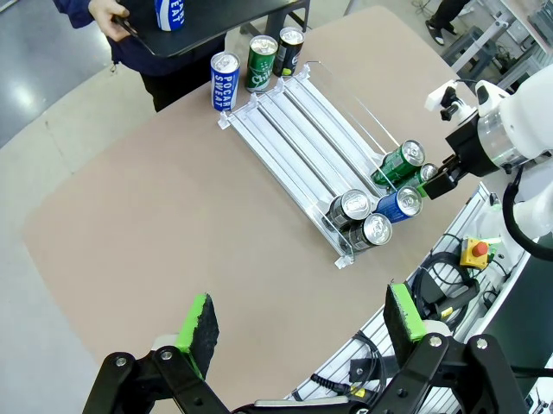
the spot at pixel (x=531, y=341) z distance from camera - 668 millimeters
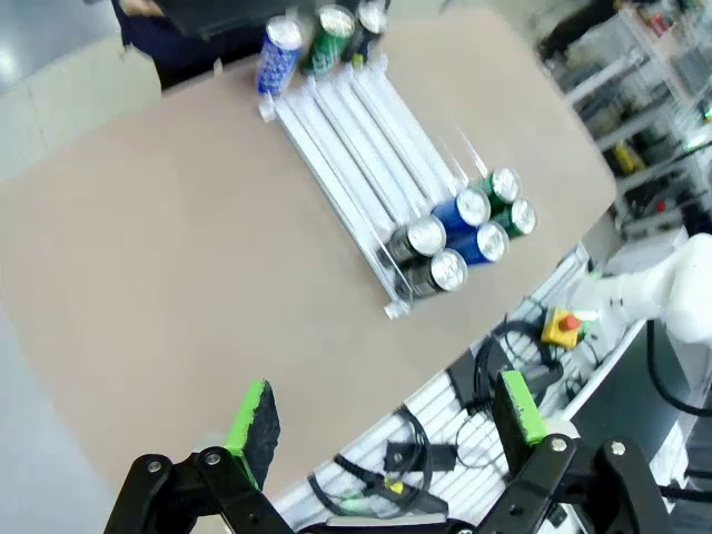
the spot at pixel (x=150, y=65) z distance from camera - 1390 millimeters
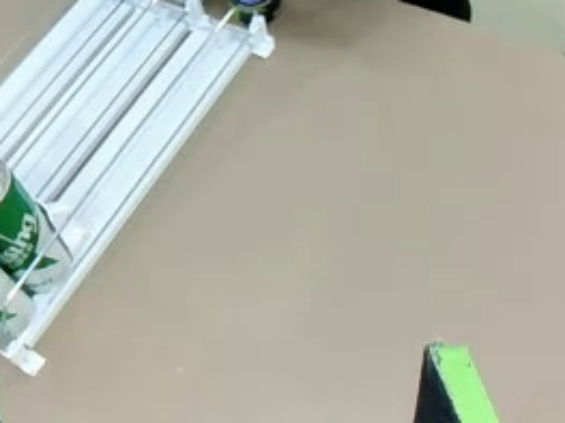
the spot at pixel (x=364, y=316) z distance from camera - 594 millimeters
